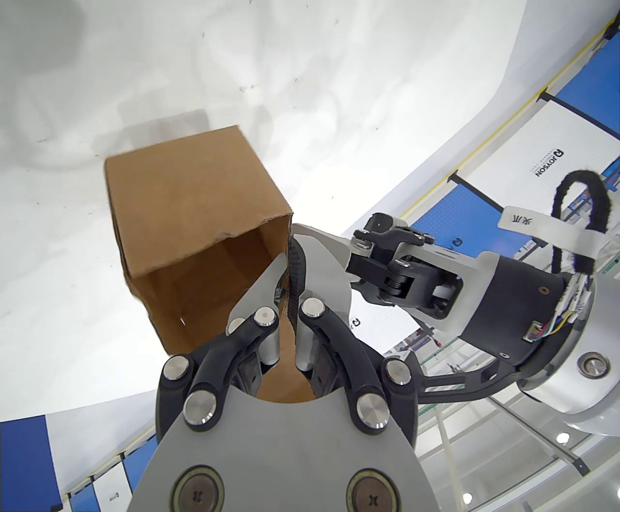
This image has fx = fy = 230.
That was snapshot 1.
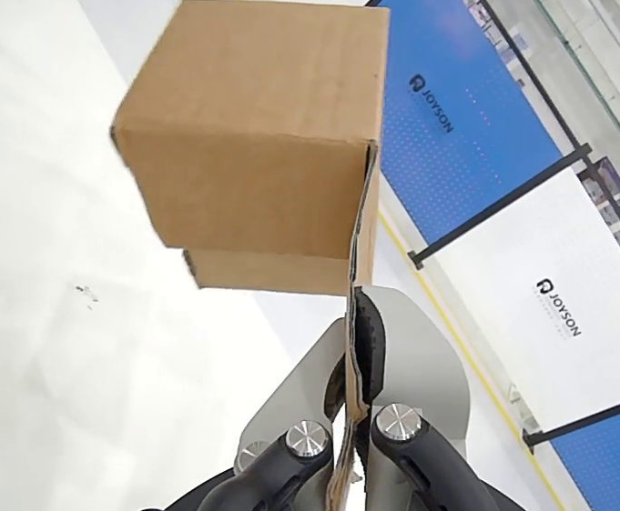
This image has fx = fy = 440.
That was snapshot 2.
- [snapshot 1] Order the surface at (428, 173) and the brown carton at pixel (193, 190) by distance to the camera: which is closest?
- Comparing how far the surface at (428, 173) and the brown carton at pixel (193, 190) are from the camera, the nearer is the brown carton at pixel (193, 190).
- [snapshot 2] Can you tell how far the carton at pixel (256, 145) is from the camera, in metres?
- The depth of the carton at pixel (256, 145) is 0.130 m.
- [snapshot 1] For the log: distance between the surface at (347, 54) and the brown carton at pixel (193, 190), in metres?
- The straight-line distance between the surface at (347, 54) and the brown carton at pixel (193, 190) is 0.207 m.
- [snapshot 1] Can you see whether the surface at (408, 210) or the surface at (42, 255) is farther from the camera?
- Between the surface at (408, 210) and the surface at (42, 255), the greater distance from the camera belongs to the surface at (408, 210).
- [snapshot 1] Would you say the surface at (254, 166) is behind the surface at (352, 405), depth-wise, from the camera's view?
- yes
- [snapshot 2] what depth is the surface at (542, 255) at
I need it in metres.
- From the lens, the surface at (542, 255) is about 2.512 m away.
